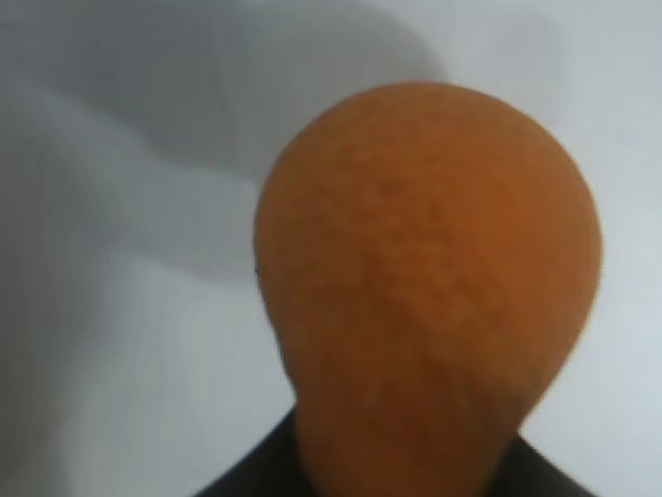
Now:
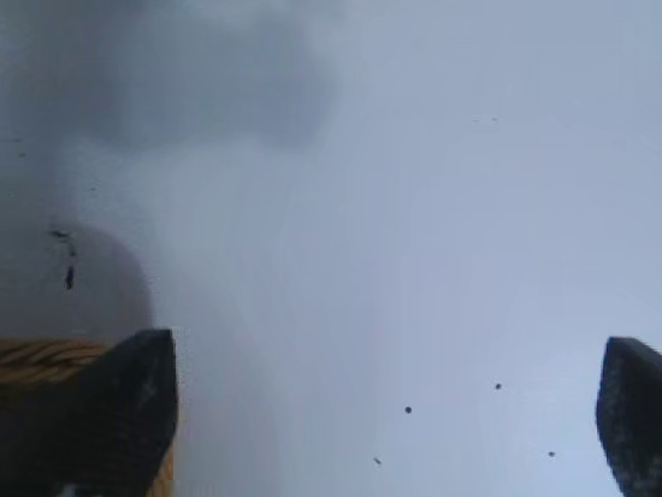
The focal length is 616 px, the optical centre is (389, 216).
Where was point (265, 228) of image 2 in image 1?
out of view
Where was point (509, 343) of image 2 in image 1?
[475, 39]
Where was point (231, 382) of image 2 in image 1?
[49, 163]
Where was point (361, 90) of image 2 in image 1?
out of view
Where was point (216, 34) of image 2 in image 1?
out of view
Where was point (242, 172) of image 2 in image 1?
out of view
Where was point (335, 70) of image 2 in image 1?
out of view
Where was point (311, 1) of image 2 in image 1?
out of view
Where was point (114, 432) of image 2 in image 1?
on the gripper
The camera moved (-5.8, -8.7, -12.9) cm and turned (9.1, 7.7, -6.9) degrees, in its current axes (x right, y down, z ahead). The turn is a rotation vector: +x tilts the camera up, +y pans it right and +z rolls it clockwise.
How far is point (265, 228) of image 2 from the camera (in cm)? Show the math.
Match in image 1: out of view, so can't triangulate
Depth ≈ 32.2 cm
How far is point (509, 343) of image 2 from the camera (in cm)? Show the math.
Match in image 1: (475, 39)
Lens distortion: small
Without the rotation = (475, 39) rotated by (-9.1, -7.7, 6.9) degrees = (404, 149)
Parallax in y = 149 - 343 = -194 px
Pixels from centre = 149 - 216 = -67 px
Depth = (focal length × move down - pixels from centre × move ahead) / parallax = (616 × (-8.7) - (-67) × (-12.9)) / (-194) = (-5359.2 - 864.3) / (-194) = -6223.5 / (-194) = 32.1 cm
